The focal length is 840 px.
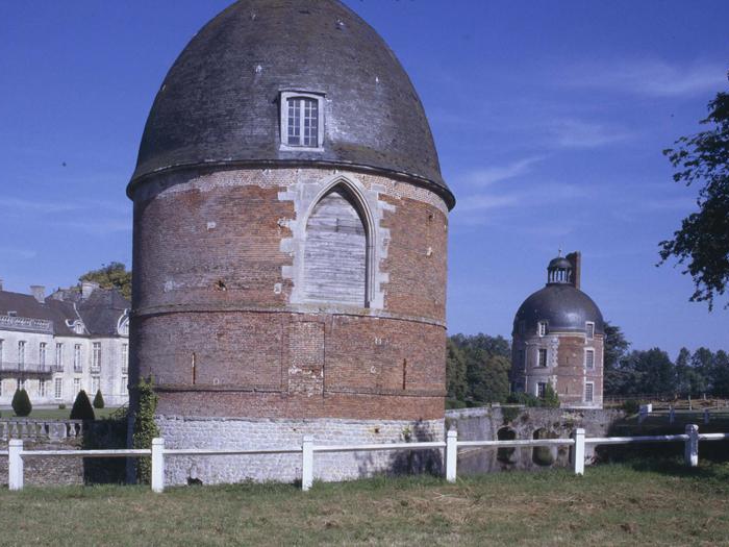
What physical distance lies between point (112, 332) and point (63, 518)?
49.2 m

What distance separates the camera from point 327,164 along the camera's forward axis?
54.8 feet

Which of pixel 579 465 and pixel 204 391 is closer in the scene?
pixel 579 465

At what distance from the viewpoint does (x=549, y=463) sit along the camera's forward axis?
37.7 metres

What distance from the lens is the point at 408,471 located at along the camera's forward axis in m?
17.6

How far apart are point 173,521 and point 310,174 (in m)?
9.08

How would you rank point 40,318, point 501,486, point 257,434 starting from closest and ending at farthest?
point 501,486, point 257,434, point 40,318

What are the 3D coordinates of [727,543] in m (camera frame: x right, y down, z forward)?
(3.62, 2.69, 8.38)

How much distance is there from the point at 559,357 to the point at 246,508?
46117 millimetres

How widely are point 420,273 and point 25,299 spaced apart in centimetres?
4378

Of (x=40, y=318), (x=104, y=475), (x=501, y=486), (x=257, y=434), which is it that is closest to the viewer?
(x=501, y=486)

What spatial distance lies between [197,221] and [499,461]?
25.7m

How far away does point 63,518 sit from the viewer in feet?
30.3

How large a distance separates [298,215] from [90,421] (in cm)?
866

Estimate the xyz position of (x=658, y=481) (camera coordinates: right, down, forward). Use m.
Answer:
(4.08, 2.89, 11.64)

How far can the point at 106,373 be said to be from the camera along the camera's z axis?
188 feet

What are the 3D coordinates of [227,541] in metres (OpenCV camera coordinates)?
(-1.35, 2.64, 8.26)

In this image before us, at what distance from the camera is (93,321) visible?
57.4 m

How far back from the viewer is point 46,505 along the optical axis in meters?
9.96

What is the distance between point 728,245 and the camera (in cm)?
1474

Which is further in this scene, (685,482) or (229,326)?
(229,326)

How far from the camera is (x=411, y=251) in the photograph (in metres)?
17.9

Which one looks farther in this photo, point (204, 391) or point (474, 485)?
point (204, 391)
